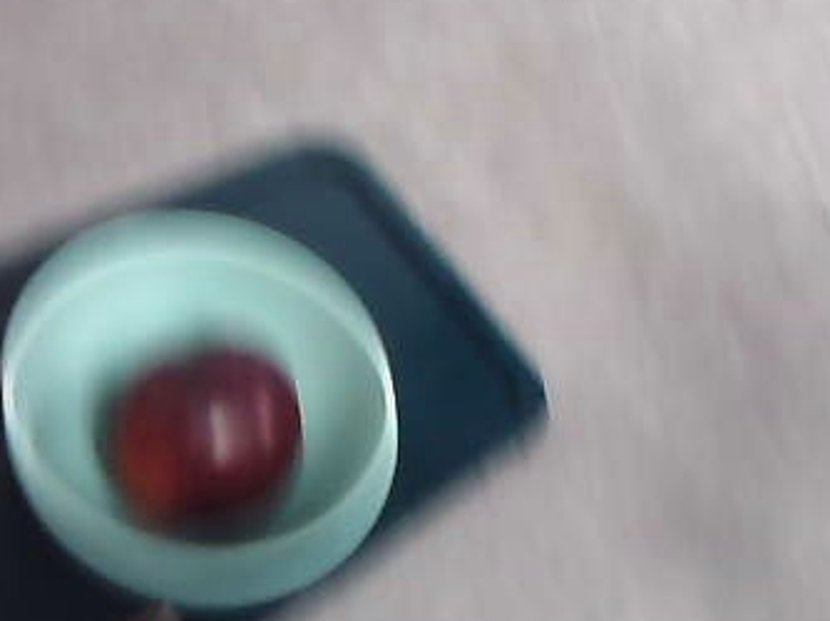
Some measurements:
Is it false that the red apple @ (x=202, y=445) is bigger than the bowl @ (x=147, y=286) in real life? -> yes
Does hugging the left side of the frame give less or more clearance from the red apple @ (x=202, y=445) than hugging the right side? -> less
